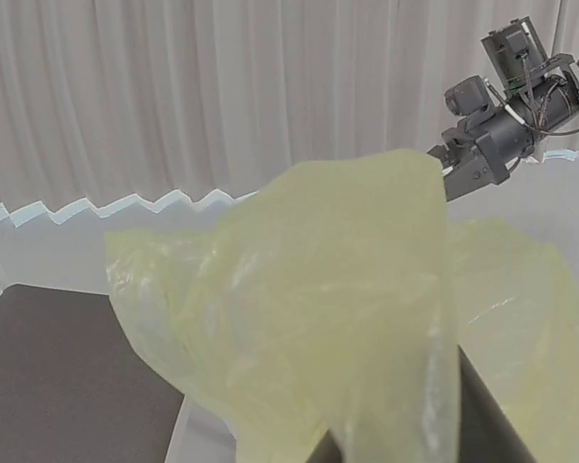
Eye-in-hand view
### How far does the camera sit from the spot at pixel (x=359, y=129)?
1.41 m

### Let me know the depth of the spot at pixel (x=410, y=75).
1.26 m

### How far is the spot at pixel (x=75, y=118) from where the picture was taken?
1.32 m

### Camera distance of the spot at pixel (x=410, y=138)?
1.43 m

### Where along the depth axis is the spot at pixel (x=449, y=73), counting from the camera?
1.26 m

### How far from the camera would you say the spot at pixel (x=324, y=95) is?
1.32 m

